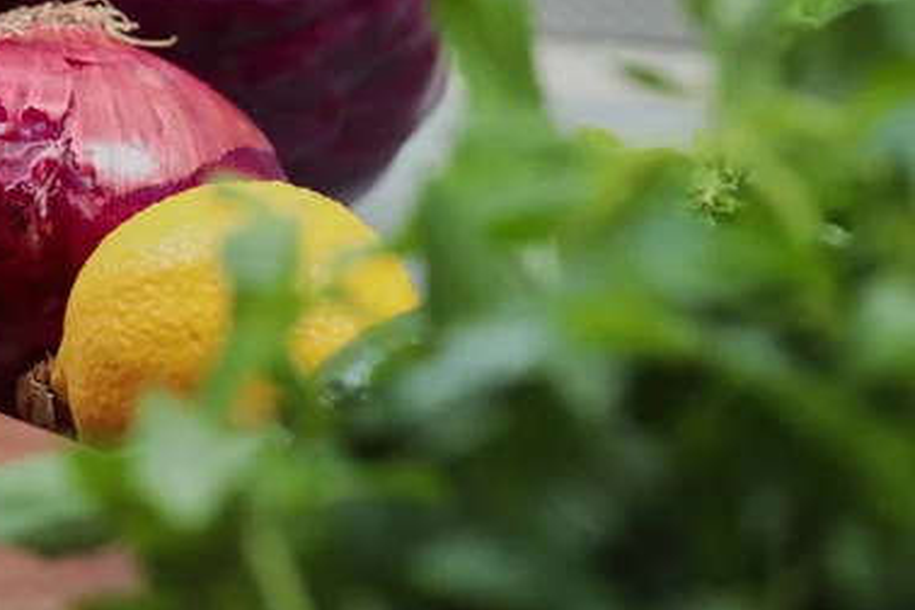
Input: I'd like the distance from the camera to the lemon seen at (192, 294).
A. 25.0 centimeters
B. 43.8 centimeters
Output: B. 43.8 centimeters
